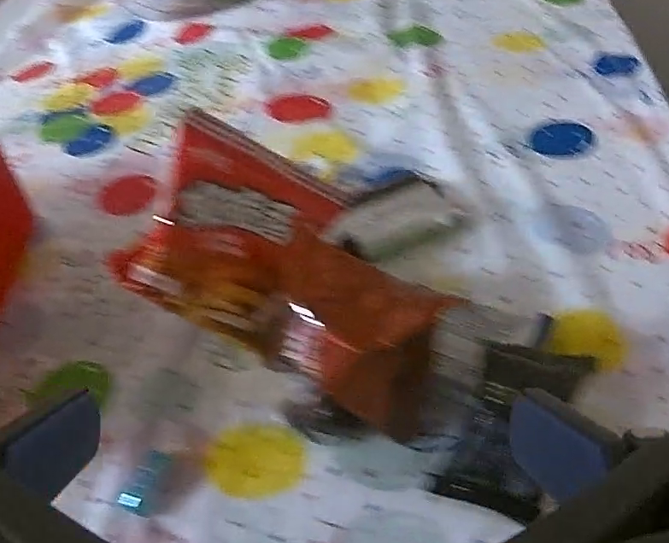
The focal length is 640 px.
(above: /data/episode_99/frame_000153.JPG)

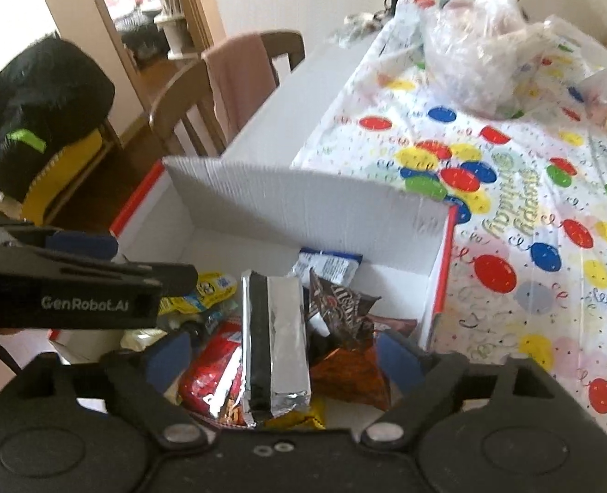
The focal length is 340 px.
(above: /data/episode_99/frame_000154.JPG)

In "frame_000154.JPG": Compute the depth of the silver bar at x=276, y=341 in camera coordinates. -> around 24.2cm
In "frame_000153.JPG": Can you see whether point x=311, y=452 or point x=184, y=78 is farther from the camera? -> point x=184, y=78
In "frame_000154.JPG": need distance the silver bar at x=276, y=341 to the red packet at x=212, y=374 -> around 6.8cm
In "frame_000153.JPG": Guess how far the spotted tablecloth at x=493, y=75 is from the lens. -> around 49.9cm
